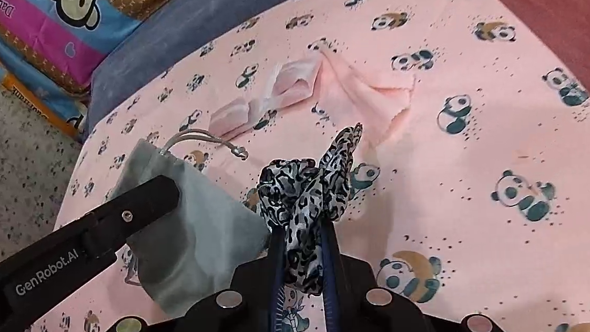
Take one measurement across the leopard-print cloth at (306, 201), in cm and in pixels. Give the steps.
Actual span ≈ 3.4 cm
Opposite edges: (257, 189), (343, 211)
Span in pixels = √((343 - 257)² + (211 - 189)²) = 89 px
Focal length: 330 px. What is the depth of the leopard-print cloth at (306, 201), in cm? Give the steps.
Distance from the camera = focal length × actual span / span in pixels = 330 × 3.4 / 89 = 12.6 cm
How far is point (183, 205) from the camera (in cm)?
14.8
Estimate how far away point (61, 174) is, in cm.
70.0
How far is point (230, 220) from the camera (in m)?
0.137
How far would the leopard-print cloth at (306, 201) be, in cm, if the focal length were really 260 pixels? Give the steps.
Distance from the camera = focal length × actual span / span in pixels = 260 × 3.4 / 89 = 9.9 cm
